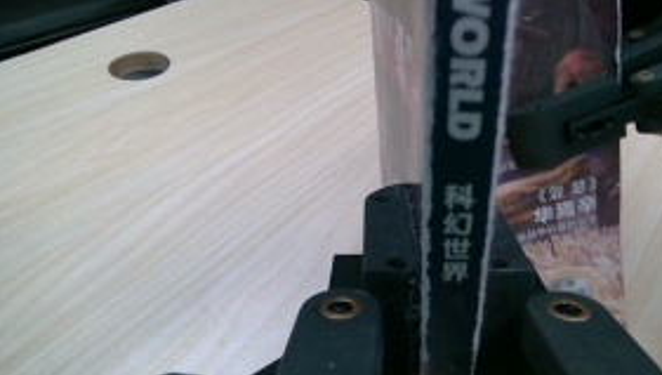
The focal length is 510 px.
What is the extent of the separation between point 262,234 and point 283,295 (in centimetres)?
4.8

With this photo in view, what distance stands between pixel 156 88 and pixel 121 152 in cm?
8.4

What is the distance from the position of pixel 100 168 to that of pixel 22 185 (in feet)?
0.148

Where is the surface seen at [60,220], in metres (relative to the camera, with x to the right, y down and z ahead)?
(-0.159, 0.020, 0.318)

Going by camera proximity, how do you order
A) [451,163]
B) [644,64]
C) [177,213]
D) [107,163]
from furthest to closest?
[107,163] → [177,213] → [644,64] → [451,163]

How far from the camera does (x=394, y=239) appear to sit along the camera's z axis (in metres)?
0.092

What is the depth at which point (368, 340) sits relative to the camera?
6.7 centimetres

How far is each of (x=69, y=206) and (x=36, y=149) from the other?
6.9 cm

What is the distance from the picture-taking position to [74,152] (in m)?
0.366

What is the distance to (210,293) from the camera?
0.280 m

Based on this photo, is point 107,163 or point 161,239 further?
point 107,163

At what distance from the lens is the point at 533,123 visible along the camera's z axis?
0.168m

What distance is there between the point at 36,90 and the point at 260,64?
0.175 meters

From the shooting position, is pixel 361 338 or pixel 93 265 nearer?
pixel 361 338

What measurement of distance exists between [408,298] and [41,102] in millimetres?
410

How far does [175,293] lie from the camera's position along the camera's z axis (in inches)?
11.01

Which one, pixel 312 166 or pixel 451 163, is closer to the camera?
pixel 451 163

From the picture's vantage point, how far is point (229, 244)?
306mm

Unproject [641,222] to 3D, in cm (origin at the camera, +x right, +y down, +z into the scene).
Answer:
(20.6, 2.3, 31.8)

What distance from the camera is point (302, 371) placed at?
0.202 ft

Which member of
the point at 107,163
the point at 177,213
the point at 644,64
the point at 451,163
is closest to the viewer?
the point at 451,163

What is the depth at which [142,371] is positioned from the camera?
246 mm

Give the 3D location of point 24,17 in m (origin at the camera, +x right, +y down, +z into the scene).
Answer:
(-0.529, -0.295, 0.949)
